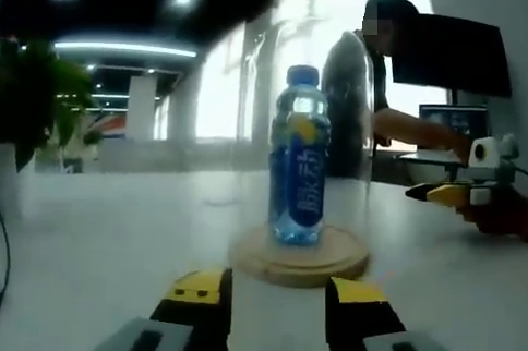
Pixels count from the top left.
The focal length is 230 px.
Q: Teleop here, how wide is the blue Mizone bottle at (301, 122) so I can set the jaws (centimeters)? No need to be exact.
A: 6 cm
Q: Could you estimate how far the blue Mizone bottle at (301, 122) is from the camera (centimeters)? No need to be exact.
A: 24 cm
